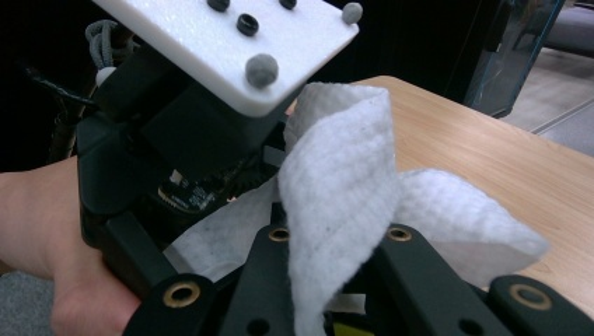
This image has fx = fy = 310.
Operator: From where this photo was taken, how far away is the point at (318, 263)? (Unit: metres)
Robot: Its depth is about 0.063 m.
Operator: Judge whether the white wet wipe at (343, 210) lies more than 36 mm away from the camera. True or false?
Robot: True
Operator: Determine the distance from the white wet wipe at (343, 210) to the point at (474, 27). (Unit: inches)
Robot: That's roughly 56.2 in.
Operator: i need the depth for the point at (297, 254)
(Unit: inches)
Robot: It's 2.6 in away.
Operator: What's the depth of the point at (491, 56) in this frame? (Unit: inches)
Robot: The point at (491, 56) sits about 51.4 in away.
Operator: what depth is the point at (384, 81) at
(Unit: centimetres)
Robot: Estimated at 61.3 cm.
